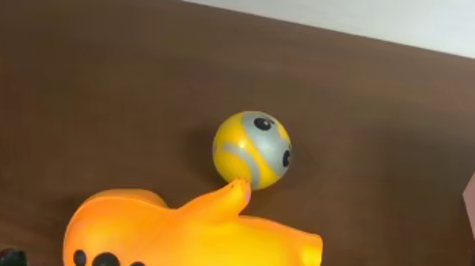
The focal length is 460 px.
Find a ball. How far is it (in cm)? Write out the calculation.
Location: (251, 142)
Opposite edges: (216, 137), (289, 160)
Apparent size = sqrt((289 - 216)^2 + (160 - 137)^2) = 77 px
Actual size: about 5.3 cm
Distance = focal length * actual size / apparent size = 460 * 5.3 / 77 = 31.7 cm
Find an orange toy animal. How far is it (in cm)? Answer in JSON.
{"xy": [207, 265], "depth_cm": 21.5}
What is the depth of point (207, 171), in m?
0.35
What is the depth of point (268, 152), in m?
0.31
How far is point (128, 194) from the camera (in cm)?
25.0
